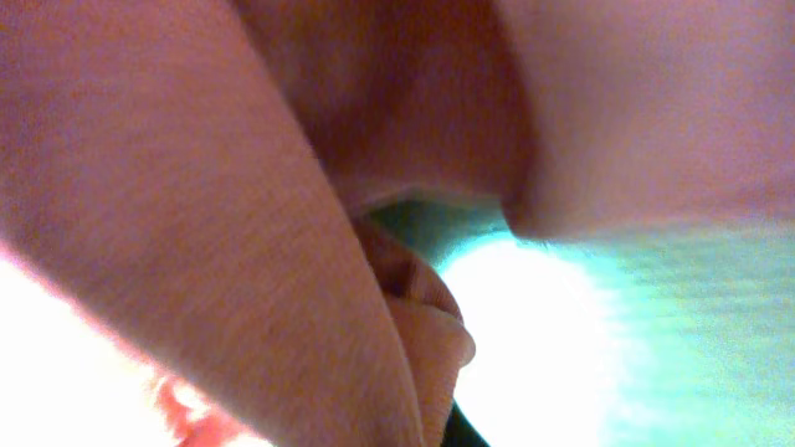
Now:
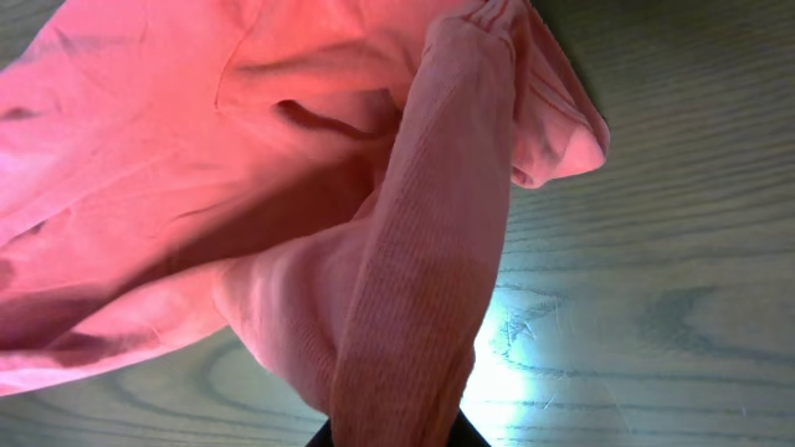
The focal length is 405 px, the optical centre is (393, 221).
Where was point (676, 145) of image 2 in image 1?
out of view
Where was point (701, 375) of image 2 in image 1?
out of view
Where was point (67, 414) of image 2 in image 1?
out of view
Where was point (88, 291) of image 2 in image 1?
out of view
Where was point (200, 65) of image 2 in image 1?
out of view
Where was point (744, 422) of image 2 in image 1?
out of view
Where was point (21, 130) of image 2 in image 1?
out of view
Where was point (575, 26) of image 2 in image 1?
out of view
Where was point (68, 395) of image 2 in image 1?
out of view
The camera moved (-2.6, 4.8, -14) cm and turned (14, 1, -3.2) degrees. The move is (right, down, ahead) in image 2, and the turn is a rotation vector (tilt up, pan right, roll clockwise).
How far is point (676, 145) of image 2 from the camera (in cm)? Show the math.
Match in image 1: out of view, so can't triangulate
Depth by eye ≈ 20.7 cm
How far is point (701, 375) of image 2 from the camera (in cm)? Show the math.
Match in image 1: out of view, so can't triangulate
Depth by eye ≈ 22.6 cm
